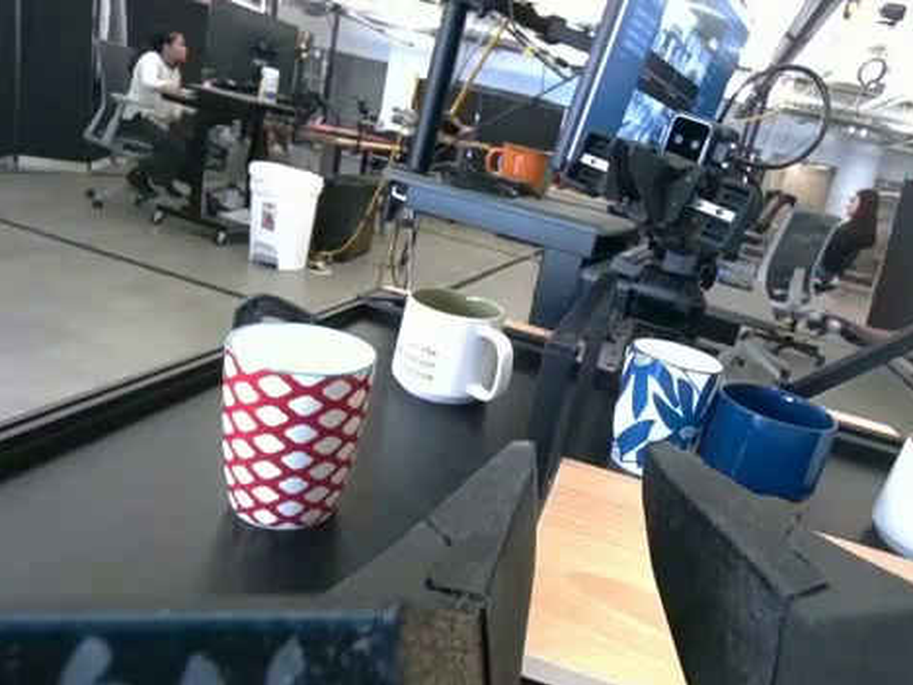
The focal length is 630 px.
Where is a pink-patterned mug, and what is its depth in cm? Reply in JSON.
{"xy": [297, 387], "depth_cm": 34.2}
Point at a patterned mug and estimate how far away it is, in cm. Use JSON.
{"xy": [670, 379], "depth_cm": 52.7}
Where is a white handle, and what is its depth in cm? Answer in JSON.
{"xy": [486, 332], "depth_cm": 60.7}
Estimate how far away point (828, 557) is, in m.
0.067
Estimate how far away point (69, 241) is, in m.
3.498
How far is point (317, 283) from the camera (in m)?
3.752
